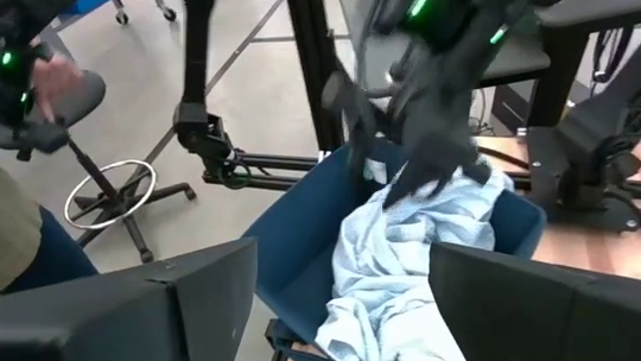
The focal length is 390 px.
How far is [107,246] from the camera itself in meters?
1.84

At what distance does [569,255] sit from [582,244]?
0.03 m

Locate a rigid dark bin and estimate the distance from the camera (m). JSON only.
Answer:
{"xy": [281, 248], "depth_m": 0.500}

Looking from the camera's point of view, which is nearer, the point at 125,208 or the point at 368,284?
the point at 368,284

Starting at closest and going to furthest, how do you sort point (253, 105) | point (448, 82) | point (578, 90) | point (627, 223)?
1. point (448, 82)
2. point (627, 223)
3. point (578, 90)
4. point (253, 105)

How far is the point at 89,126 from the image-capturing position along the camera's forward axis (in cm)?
268.7

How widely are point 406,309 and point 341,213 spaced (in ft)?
0.65

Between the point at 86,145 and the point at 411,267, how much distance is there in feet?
8.81

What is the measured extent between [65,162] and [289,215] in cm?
242.6

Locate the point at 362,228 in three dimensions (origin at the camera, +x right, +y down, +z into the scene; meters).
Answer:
(0.056, 0.065, 0.521)

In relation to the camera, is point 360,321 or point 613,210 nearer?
point 360,321

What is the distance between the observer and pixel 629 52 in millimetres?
1130

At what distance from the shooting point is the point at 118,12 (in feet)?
13.54

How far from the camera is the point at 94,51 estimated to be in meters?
3.66

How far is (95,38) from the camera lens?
12.792 ft

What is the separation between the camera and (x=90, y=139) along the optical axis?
2569 millimetres

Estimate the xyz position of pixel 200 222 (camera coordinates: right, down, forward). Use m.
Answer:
(-0.597, 0.209, 1.882)

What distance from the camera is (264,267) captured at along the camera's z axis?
47.5 centimetres
